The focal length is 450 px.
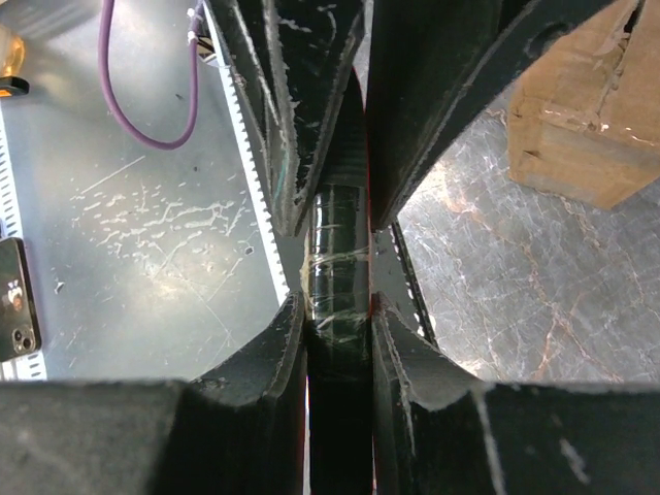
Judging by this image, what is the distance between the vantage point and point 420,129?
0.11 metres

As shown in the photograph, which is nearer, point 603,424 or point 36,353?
point 603,424

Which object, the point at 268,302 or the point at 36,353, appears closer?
the point at 268,302

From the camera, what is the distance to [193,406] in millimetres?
41

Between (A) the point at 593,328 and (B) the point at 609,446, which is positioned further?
(A) the point at 593,328

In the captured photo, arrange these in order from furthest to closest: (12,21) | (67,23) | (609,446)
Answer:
(12,21)
(67,23)
(609,446)

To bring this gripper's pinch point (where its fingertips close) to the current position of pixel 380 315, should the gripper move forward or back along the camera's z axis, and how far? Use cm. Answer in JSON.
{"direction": "back", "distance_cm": 3.1}

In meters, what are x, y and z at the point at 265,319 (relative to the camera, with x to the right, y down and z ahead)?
(-0.063, 0.070, 0.439)

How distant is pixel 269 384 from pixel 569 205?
0.34 m

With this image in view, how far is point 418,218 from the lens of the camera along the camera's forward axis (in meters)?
0.39

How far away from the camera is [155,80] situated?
510mm

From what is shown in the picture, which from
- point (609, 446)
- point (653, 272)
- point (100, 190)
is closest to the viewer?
point (609, 446)

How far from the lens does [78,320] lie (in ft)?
1.75

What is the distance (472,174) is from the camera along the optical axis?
0.37 metres

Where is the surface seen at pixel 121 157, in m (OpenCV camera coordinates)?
(-0.243, -0.105, 0.526)

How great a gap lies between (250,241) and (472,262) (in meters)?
0.22

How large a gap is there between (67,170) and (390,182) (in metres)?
0.56

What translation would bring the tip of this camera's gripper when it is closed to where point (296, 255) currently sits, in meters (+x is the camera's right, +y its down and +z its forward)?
(-0.035, -0.010, 0.280)

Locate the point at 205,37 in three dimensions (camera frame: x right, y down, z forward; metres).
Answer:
(-0.135, -0.229, 0.490)

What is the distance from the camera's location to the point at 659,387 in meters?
0.03

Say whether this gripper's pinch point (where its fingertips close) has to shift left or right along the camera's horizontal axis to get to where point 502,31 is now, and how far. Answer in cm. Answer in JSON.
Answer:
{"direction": "right", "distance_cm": 3.0}

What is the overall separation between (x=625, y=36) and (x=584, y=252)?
18.8cm

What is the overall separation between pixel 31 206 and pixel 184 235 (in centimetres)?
25.0

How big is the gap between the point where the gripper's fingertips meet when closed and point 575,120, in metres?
0.14

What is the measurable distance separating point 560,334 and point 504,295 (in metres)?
0.05

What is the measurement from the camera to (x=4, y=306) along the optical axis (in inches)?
22.60

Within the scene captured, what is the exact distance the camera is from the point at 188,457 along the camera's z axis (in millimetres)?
42
